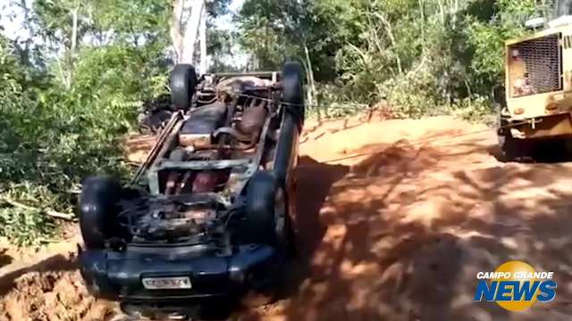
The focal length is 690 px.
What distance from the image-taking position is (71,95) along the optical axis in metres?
9.68

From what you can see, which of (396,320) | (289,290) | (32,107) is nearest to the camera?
(396,320)

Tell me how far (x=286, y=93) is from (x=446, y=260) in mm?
2948

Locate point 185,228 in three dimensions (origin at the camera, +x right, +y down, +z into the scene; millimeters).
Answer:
(-829, 563, 5703)

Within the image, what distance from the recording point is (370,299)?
5.51 metres

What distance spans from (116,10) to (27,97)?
60.3 feet

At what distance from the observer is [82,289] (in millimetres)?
6465

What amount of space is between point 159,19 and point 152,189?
834 inches

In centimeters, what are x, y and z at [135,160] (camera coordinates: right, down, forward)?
(-266, -1, 1222)

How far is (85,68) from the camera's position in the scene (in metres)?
18.8

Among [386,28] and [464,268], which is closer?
[464,268]

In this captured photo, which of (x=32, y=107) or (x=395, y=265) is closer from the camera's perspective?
(x=395, y=265)

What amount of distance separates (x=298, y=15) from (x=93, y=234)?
1887 centimetres

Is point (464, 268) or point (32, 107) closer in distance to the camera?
point (464, 268)

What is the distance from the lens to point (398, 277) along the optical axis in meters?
5.64

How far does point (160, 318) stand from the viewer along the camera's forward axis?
564 cm

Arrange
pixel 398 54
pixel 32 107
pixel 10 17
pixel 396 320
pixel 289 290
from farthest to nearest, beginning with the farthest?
1. pixel 398 54
2. pixel 10 17
3. pixel 32 107
4. pixel 289 290
5. pixel 396 320

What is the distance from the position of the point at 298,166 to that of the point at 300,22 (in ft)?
45.1

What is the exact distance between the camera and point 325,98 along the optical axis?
23.5m

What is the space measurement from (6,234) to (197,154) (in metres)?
2.23

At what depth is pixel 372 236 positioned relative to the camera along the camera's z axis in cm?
677

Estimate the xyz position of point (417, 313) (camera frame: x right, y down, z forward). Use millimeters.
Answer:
(967, 1124, 5074)

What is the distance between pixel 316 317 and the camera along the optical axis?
214 inches
